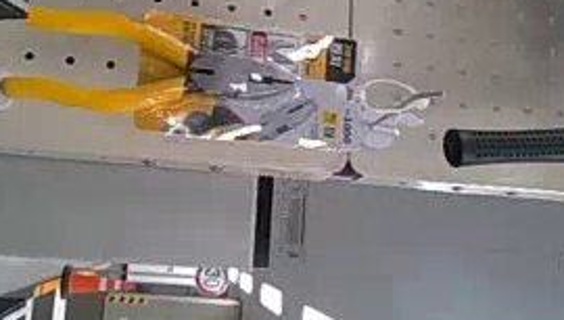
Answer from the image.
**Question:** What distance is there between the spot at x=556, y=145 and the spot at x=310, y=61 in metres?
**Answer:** Around 0.168 m

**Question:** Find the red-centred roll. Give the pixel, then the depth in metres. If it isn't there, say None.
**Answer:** None

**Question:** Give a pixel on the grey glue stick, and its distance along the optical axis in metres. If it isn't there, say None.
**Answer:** None

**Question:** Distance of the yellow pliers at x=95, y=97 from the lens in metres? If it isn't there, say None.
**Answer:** Around 0.232 m

